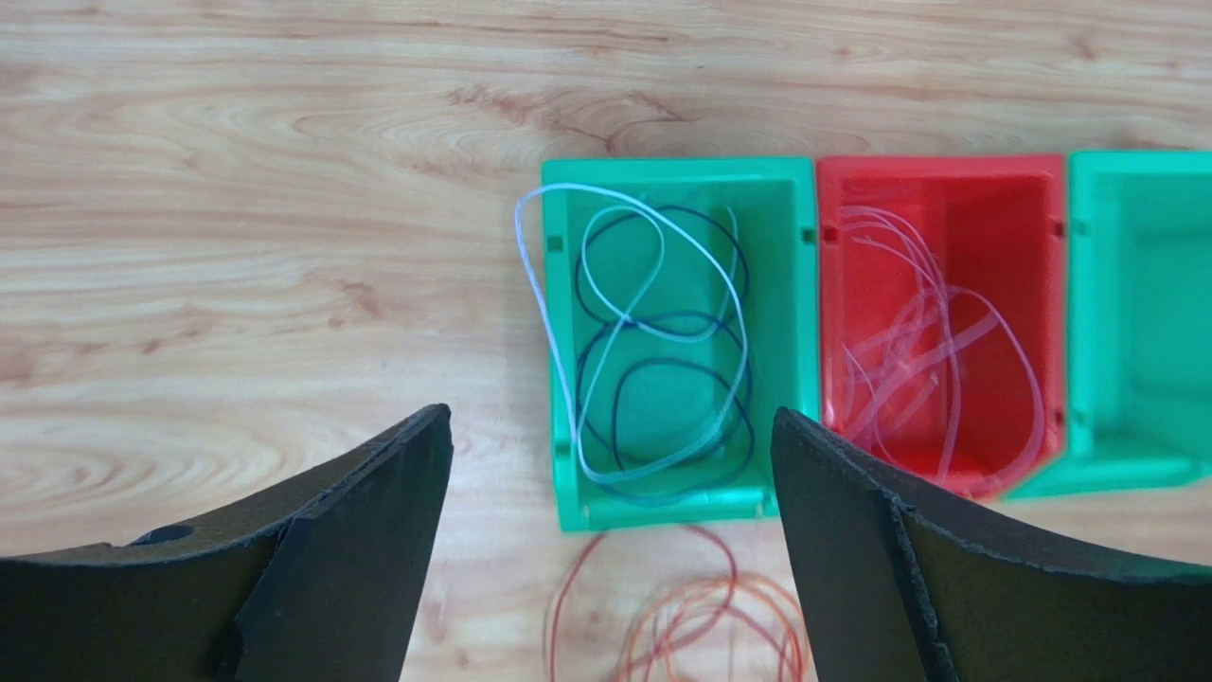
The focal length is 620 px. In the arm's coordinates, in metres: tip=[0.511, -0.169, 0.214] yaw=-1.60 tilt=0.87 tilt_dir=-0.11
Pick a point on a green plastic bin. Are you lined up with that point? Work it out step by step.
Green plastic bin: at (1121, 375)
Where the gripper would land if lowered vertically: (579, 379)
Gap right in the picture ≈ 0.331 m
Gap up in the picture ≈ 0.003 m
Picture right, in the arm's axes = (cos(yaw), sin(yaw)) = (cos(-1.60), sin(-1.60)) = (-0.029, -1.000)
Picture up, in the arm's axes = (-sin(yaw), cos(yaw)) = (1.000, -0.029)
Move = gap right × picture right + gap up × picture up = 0.331 × (-0.029, -1.000) + 0.003 × (1.000, -0.029) = (-0.007, -0.331) m
Goal = tip + move = (0.511, -0.169) + (-0.007, -0.331) = (0.504, -0.500) m
Length of the move = √((-0.007)² + (-0.331)²) = 0.331 m
Lined up (within 0.02 m)? 0.331 ≥ 0.02, so no
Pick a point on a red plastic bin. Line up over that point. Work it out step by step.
Red plastic bin: at (982, 205)
Where the gripper would land if lowered vertically: (579, 379)
Gap right in the picture ≈ 0.211 m
Gap up in the picture ≈ 0.095 m
Picture right, in the arm's axes = (cos(yaw), sin(yaw)) = (cos(-1.60), sin(-1.60)) = (-0.029, -1.000)
Picture up, in the arm's axes = (-sin(yaw), cos(yaw)) = (1.000, -0.029)
Move = gap right × picture right + gap up × picture up = 0.211 × (-0.029, -1.000) + 0.095 × (1.000, -0.029) = (0.089, -0.214) m
Goal = tip + move = (0.511, -0.169) + (0.089, -0.214) = (0.600, -0.383) m
Length of the move = √(0.089² + (-0.214)²) = 0.232 m
Lined up before the move (within 0.02 m)? 0.232 ≥ 0.02, so no
